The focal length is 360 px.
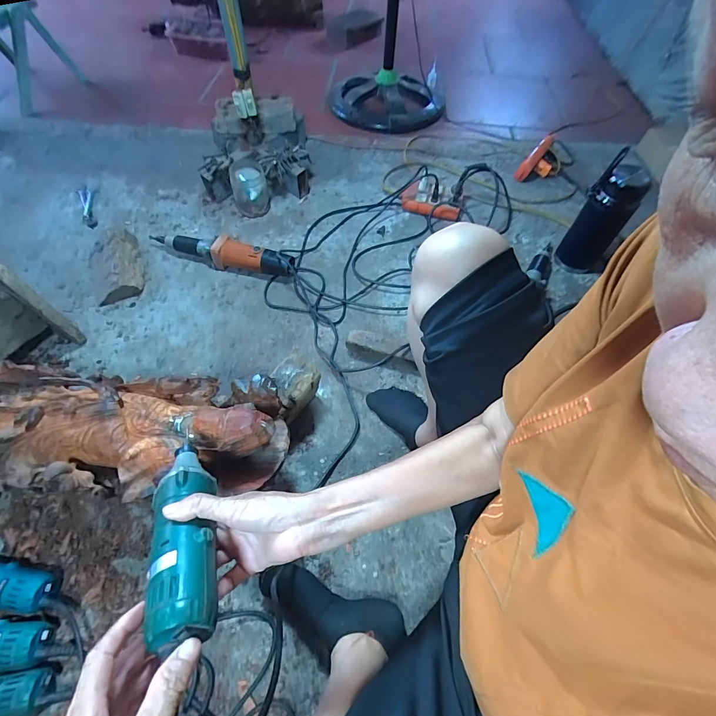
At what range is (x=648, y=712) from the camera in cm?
16.8

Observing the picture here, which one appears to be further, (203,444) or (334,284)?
(334,284)

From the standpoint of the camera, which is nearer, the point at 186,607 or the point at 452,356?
the point at 186,607

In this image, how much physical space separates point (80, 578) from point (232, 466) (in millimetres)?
334

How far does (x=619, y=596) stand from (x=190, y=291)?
945mm

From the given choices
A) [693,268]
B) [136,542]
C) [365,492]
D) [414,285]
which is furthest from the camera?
[136,542]

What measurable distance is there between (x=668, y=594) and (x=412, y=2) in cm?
173.4

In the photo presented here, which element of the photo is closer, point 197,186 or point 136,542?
point 136,542

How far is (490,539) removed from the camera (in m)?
0.341

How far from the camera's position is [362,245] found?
1.012 meters

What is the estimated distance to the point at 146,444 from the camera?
48.0 cm

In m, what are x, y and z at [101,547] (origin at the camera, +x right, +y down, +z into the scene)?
(-0.421, 0.311, 0.598)

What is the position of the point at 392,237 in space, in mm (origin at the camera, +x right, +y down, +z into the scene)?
(97, -335, 1015)

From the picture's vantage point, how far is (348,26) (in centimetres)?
161.1

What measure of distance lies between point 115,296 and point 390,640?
35.62 inches

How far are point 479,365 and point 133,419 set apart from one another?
451 mm

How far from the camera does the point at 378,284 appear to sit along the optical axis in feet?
3.010

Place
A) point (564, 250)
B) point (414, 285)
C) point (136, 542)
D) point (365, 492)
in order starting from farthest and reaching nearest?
1. point (564, 250)
2. point (136, 542)
3. point (414, 285)
4. point (365, 492)

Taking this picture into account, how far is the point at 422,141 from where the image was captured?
124.8 cm

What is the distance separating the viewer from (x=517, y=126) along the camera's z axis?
1502 mm

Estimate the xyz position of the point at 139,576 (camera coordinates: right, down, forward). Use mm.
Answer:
(-347, 347, 579)

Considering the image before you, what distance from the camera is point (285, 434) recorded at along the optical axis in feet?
1.772

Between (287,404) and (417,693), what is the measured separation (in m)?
0.421
